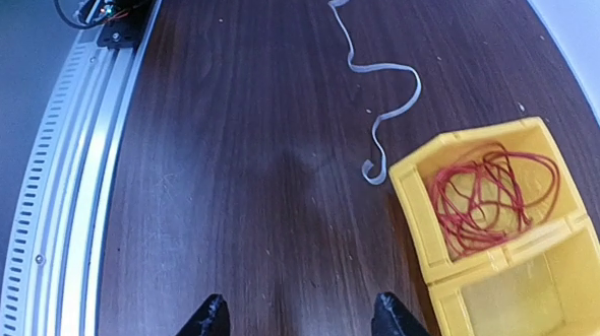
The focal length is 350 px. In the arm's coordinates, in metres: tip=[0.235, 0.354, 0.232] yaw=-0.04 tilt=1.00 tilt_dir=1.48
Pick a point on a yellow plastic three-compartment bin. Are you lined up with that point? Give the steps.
Yellow plastic three-compartment bin: pixel (527, 305)
Going straight down, the gripper lands at: (283, 325)
Error right in the picture ≈ 0.259 m
Error up in the picture ≈ -0.012 m, after correcting for the viewing angle (in raw pixels, the point is above the landing spot)
Picture right, in the arm's axes = (cos(yaw), sin(yaw)) = (cos(-0.04), sin(-0.04)) = (0.999, -0.040)
Picture up, in the arm's axes = (-sin(yaw), cos(yaw)) = (0.040, 0.999)
Move = error right · picture right + error up · picture up = 0.259 · (0.999, -0.040) + (-0.012) · (0.040, 0.999) = (0.258, -0.022) m
New position = tip + move = (0.235, 0.354) + (0.258, -0.022) = (0.493, 0.332) m
Length of the move = √(0.258² + (-0.022)²) = 0.259 m
Lined up (within 0.02 m)? 0.259 ≥ 0.02, so no
